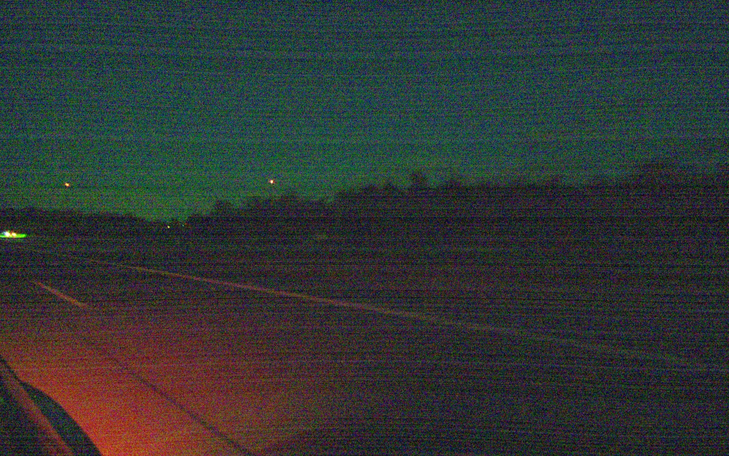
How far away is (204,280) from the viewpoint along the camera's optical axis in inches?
469

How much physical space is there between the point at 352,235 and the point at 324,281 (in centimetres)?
3047

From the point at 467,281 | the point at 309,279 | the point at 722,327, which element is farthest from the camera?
the point at 309,279

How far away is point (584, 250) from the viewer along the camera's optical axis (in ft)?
82.9

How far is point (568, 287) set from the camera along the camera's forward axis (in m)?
6.93

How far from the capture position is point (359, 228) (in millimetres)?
44385

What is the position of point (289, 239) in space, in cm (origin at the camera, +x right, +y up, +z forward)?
(-928, -168, 5044)

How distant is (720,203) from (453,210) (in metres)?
18.6

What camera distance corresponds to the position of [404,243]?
3590cm

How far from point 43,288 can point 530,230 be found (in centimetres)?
2843

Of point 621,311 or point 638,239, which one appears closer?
point 621,311

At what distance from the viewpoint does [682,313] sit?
5841mm

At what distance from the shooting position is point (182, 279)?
40.7 ft

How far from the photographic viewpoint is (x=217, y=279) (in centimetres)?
1214

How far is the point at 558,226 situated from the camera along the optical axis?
2706 centimetres

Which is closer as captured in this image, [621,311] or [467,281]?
[621,311]

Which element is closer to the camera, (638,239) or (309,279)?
(309,279)

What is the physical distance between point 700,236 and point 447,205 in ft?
65.4

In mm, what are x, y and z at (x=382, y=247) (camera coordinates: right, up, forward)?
(2400, -2075, 38543)

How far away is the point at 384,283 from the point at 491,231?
22734 millimetres

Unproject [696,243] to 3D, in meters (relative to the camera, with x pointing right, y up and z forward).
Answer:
(18.93, -0.92, 21.25)

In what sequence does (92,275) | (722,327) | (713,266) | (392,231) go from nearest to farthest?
(722,327) < (92,275) < (713,266) < (392,231)

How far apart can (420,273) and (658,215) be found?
72.8 feet
